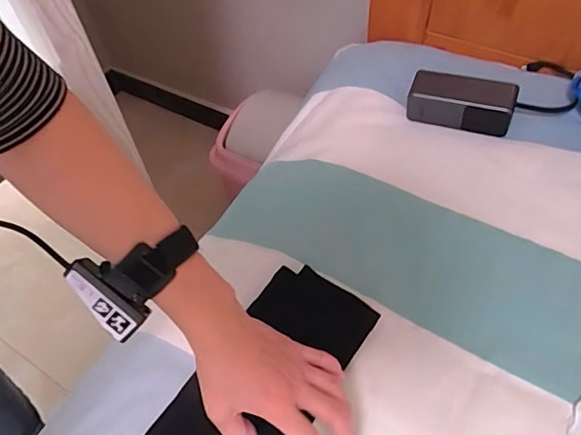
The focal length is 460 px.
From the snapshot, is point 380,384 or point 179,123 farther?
point 179,123

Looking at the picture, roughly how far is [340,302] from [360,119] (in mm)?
279

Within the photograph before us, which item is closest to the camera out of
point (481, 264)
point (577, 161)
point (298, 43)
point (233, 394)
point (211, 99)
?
point (233, 394)

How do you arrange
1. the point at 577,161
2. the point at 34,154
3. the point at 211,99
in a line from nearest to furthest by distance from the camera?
the point at 34,154 < the point at 577,161 < the point at 211,99

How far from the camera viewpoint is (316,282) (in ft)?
1.606

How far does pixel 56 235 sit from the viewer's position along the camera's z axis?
1368mm

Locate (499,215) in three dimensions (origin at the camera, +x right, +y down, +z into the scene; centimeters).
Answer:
(24.3, -0.3, 52.8)

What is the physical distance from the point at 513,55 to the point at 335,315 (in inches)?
19.29

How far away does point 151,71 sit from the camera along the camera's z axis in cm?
149.5

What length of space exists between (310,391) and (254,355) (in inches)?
2.13

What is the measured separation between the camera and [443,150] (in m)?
0.597

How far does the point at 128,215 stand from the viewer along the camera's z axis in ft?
1.053

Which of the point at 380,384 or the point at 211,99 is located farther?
the point at 211,99

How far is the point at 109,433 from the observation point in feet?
1.483

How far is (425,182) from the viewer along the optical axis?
56.8 cm

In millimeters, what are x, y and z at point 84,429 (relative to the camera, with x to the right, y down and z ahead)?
(-209, 215, 463)

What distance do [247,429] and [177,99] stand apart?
1.315 meters

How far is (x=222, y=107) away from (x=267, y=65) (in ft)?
0.851

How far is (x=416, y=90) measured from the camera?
0.609 meters

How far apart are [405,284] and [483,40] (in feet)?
1.397

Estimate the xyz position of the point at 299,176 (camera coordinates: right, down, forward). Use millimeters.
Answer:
(12, -54, 604)

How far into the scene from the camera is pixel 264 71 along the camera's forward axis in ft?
4.144

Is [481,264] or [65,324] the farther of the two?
[65,324]
